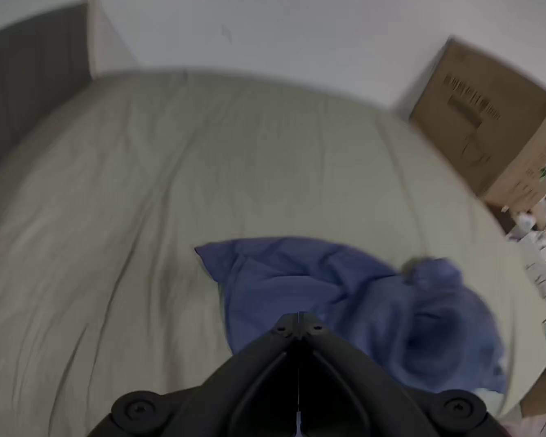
**which one closer to camera, the spot at pixel (120, 248) or the spot at pixel (310, 100)?**
The spot at pixel (120, 248).

**which one closer to camera, the spot at pixel (244, 113) or the spot at pixel (352, 227)?**
The spot at pixel (352, 227).

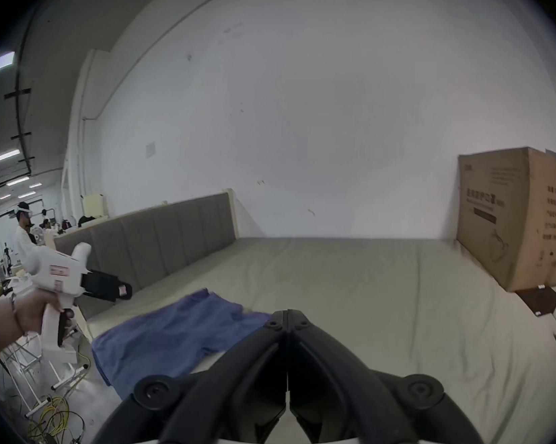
**which one closer to camera, the spot at pixel (260, 164) or the spot at pixel (140, 123)?**
The spot at pixel (260, 164).

**which one closer to camera, the spot at pixel (425, 359) or the spot at pixel (383, 177)?**
The spot at pixel (425, 359).

